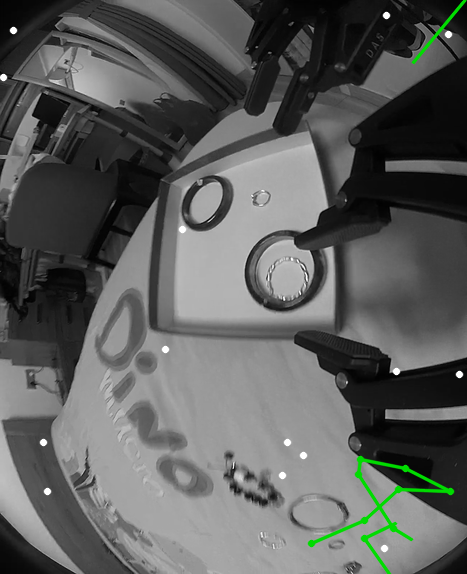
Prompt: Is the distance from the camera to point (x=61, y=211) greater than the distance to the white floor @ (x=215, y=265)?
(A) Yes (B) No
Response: (A)

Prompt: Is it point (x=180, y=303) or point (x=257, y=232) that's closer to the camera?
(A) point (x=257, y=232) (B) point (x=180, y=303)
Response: (A)

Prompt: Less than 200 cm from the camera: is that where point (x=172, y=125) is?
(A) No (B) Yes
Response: (B)

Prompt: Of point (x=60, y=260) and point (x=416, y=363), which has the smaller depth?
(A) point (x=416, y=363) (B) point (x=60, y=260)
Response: (A)

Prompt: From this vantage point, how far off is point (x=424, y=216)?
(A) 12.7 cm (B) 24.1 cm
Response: (A)

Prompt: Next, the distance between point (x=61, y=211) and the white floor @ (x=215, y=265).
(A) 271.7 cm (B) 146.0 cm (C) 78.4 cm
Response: (C)

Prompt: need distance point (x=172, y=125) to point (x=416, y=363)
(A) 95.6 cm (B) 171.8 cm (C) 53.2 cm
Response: (B)

